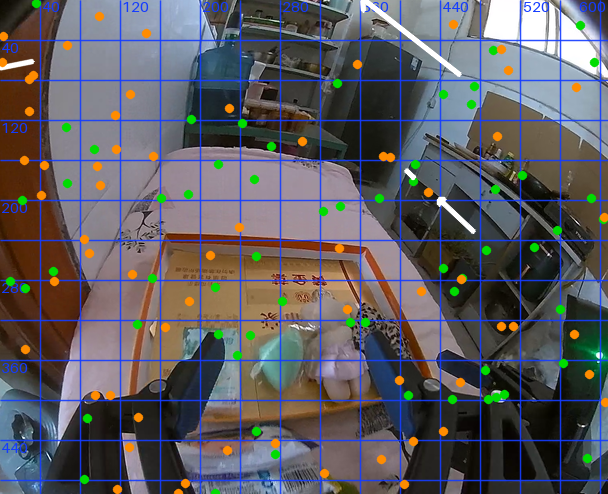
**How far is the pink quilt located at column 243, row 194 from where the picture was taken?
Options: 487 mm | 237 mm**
487 mm

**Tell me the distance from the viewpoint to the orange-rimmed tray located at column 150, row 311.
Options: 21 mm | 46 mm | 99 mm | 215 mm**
215 mm

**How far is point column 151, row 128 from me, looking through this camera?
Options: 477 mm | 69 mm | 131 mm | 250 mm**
477 mm

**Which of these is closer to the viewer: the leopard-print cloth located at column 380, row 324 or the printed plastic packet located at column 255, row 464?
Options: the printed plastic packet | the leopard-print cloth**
the printed plastic packet

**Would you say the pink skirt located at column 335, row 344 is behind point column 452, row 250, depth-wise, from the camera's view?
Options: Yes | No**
No

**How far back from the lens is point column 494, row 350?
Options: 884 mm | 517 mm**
884 mm

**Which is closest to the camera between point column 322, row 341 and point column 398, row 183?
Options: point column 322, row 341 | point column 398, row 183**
point column 322, row 341

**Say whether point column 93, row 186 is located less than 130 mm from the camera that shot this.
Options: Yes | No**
No

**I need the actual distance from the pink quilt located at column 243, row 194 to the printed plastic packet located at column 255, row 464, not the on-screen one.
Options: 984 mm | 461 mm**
461 mm

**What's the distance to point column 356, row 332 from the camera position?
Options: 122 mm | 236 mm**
236 mm

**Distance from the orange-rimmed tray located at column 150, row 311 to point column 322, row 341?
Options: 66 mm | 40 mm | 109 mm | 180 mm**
180 mm

